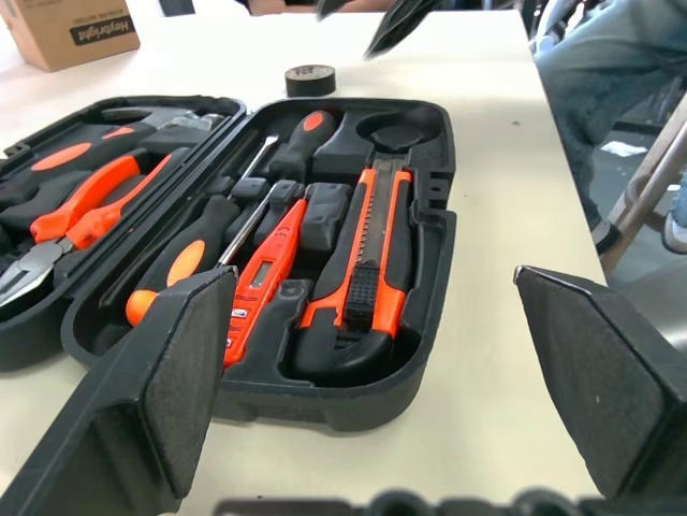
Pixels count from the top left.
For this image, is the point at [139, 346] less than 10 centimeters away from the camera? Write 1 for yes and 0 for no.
1
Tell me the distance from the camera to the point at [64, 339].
15.0 centimeters or so.
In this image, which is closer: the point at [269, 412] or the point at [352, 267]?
Pretty sure it's the point at [269, 412].
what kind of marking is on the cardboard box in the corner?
a dark label with light lettering
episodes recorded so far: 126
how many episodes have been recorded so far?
126 episodes
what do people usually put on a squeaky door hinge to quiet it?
a bit of oil
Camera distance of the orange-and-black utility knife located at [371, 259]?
The orange-and-black utility knife located at [371, 259] sits about 18.2 centimeters away.
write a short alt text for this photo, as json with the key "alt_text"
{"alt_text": "an open black tool case with orange and black hand tools on a pale table, seen between two dark gripper fingers"}
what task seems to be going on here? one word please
packing
